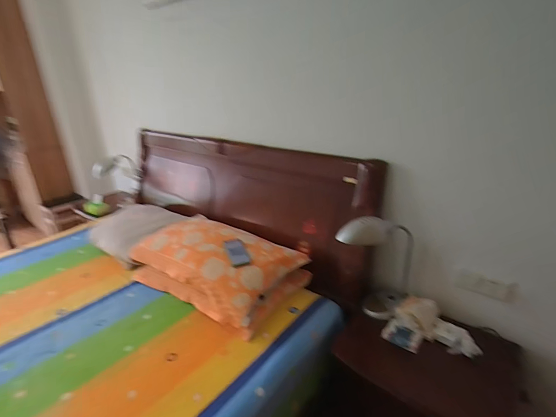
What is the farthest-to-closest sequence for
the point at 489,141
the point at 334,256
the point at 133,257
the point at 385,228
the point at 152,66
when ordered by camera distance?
the point at 152,66 > the point at 133,257 > the point at 334,256 > the point at 385,228 > the point at 489,141

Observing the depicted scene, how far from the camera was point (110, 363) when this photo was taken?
1062 mm

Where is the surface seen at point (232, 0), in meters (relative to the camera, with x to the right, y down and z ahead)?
(-0.242, -1.114, 1.686)

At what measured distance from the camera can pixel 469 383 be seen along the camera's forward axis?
941 mm

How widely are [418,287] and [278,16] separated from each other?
4.950 ft

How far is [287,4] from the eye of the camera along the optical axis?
1.62 metres

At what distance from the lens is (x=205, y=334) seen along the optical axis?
111.3 cm

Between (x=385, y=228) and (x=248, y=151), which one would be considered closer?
(x=385, y=228)

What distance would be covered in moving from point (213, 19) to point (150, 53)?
0.46 m

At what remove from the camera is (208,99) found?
79.24 inches

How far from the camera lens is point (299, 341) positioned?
110.1cm

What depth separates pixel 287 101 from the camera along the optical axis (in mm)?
1867

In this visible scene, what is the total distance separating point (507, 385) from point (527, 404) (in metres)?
0.08

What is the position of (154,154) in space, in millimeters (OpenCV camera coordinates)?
(-841, -367, 2142)

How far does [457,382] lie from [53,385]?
4.090 ft

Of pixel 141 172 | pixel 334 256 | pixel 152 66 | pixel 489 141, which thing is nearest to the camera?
pixel 489 141

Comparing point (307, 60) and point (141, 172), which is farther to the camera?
point (141, 172)

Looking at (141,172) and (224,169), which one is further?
(141,172)

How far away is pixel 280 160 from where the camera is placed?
1473mm

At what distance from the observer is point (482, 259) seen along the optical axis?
1.03 m

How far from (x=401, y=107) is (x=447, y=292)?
2.536 feet

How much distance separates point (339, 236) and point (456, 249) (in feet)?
1.42

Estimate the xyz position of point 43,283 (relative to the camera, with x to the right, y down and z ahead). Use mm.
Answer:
(-1073, 341, 1442)
